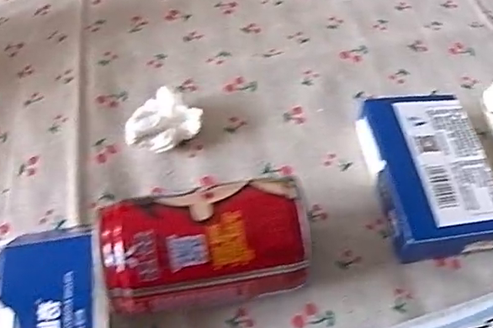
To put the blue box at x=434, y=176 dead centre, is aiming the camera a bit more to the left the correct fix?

no

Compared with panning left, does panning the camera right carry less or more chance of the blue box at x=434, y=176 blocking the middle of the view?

more

